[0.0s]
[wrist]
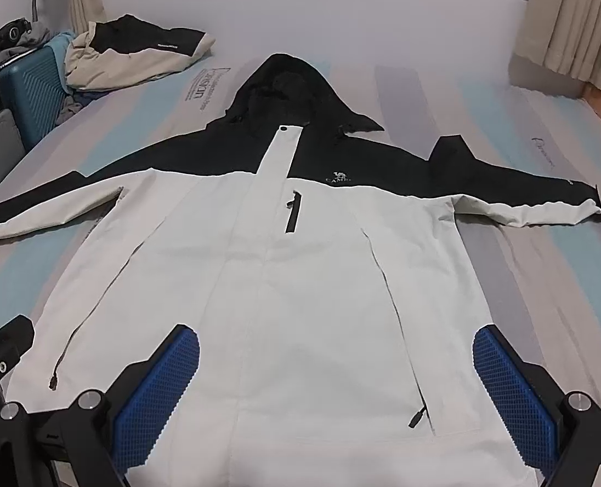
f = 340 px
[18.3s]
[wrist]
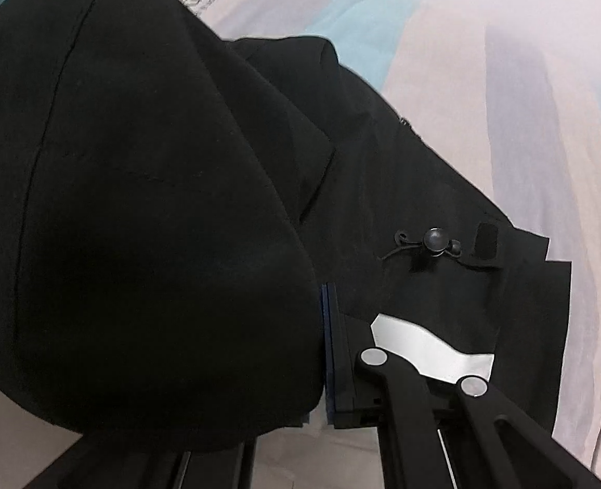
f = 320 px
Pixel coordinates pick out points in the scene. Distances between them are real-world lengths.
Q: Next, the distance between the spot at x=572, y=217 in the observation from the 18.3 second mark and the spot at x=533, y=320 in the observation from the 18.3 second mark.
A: 185 millimeters
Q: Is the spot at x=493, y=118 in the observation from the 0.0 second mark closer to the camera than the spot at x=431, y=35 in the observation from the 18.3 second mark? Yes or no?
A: no
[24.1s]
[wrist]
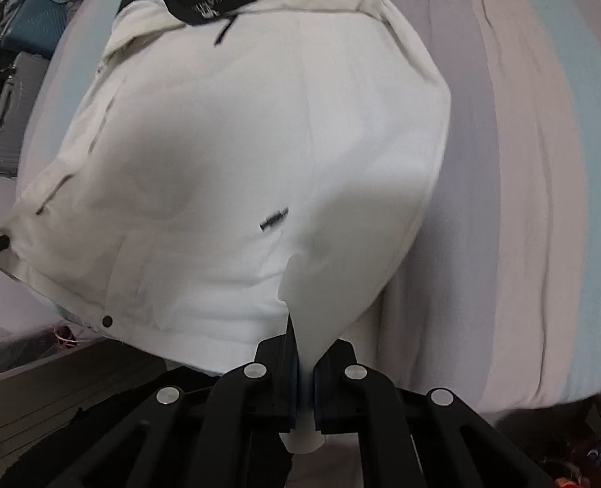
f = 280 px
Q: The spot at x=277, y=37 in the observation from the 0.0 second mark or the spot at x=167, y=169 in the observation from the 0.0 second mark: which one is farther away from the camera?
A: the spot at x=277, y=37 in the observation from the 0.0 second mark
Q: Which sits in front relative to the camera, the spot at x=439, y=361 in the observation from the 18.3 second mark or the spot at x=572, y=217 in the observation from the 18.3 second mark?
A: the spot at x=439, y=361 in the observation from the 18.3 second mark
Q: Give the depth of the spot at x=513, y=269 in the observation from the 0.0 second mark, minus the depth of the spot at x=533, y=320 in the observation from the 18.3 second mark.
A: 263 millimeters
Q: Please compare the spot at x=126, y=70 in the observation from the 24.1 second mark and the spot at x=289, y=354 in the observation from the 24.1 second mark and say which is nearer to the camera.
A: the spot at x=289, y=354 in the observation from the 24.1 second mark
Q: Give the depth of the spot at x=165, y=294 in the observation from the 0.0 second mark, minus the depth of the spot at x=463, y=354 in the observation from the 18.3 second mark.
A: 204 millimeters
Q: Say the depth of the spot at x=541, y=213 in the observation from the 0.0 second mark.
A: 537 millimeters
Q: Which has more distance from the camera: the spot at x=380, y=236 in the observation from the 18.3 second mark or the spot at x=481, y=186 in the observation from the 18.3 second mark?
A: the spot at x=481, y=186 in the observation from the 18.3 second mark
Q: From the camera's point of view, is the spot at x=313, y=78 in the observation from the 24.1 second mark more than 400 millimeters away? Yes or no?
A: no
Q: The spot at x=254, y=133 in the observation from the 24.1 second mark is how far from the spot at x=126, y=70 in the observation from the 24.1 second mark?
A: 214 millimeters
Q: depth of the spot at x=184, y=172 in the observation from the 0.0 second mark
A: 584 millimeters
